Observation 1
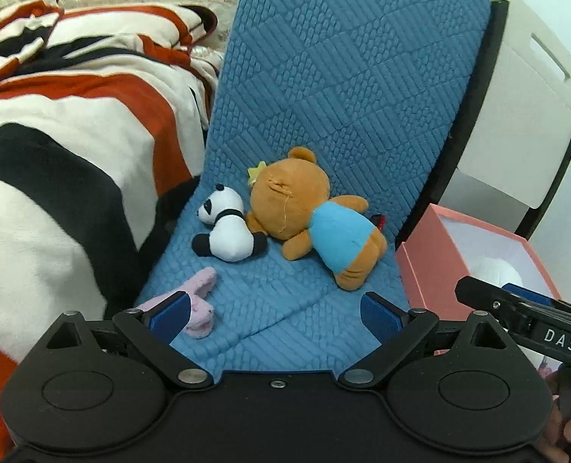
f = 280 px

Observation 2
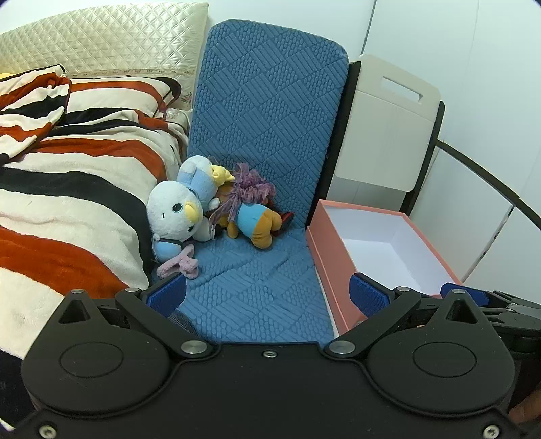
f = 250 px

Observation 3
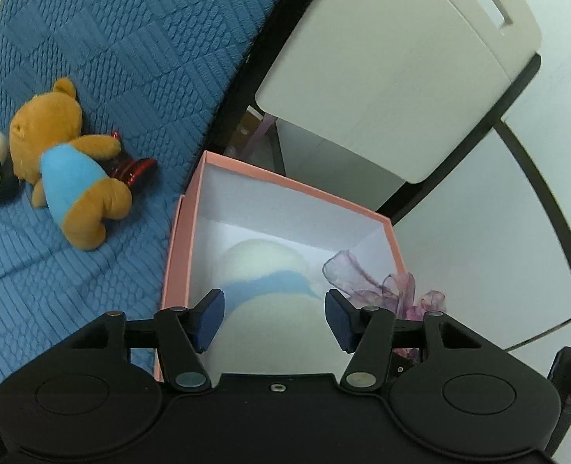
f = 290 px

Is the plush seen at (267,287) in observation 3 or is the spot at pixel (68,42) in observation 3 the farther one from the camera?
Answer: The plush seen at (267,287) in observation 3
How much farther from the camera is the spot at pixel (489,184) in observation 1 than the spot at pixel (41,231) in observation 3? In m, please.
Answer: 0.140 meters
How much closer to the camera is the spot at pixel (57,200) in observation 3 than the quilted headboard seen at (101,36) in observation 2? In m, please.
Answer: 0.446 meters
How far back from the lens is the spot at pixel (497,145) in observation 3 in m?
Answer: ~0.407 meters
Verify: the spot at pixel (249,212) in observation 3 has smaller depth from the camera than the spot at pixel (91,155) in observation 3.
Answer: No
